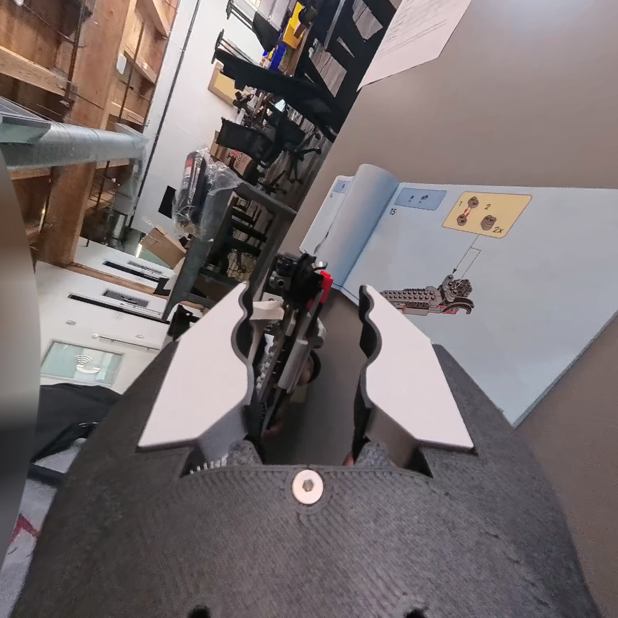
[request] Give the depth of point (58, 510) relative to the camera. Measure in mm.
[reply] About 50 millimetres.
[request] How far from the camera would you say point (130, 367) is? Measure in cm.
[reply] It's 425.2 centimetres away.
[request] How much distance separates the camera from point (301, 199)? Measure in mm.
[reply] 3001 millimetres from the camera.
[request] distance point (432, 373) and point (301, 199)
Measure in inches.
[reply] Best guess: 125.8 inches.
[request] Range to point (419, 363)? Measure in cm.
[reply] Maybe 8.5 centimetres.
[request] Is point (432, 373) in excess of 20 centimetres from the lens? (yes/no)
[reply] No
